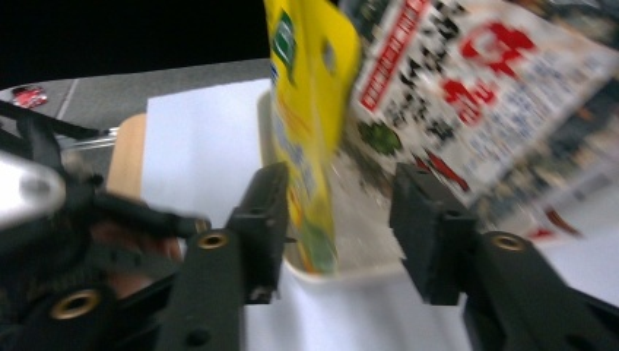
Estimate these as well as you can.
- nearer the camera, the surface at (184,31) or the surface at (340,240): The surface at (340,240)
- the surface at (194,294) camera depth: 5 cm
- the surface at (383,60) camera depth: 18 cm
